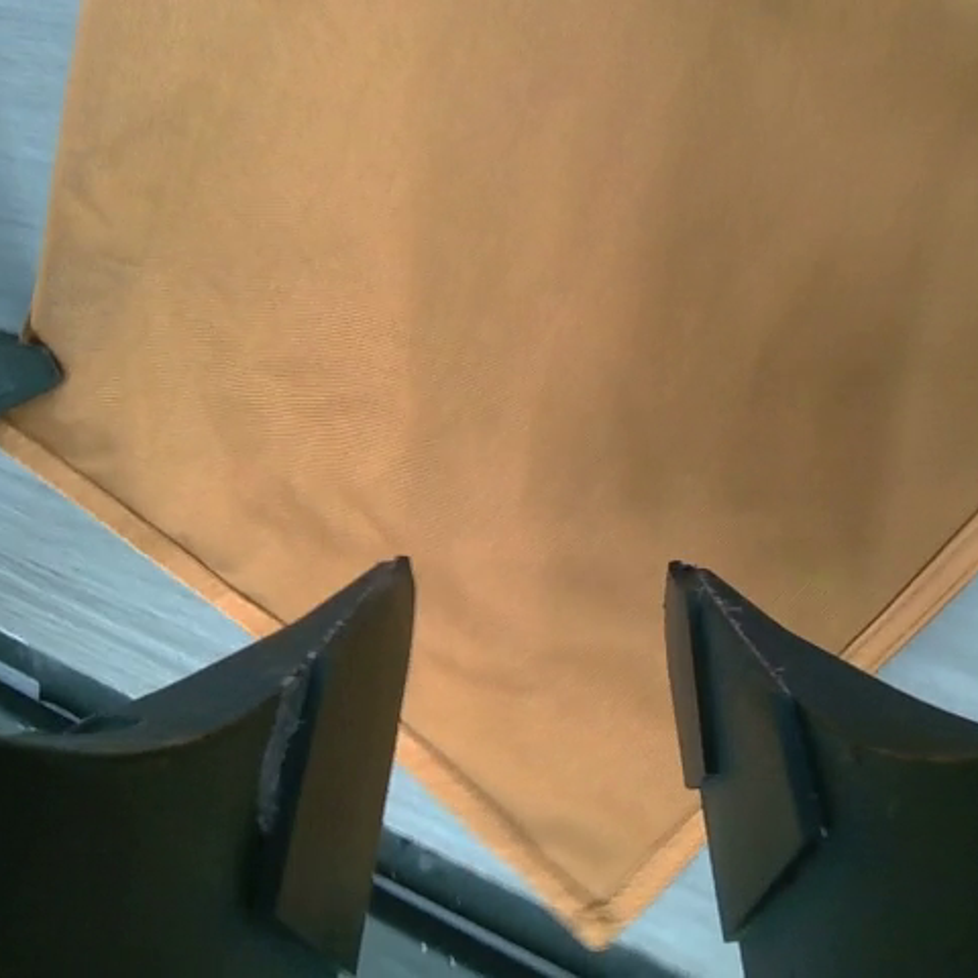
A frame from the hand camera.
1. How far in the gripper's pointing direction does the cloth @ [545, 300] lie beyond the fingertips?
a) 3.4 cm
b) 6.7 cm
b)
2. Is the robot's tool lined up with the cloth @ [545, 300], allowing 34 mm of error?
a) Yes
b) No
a)
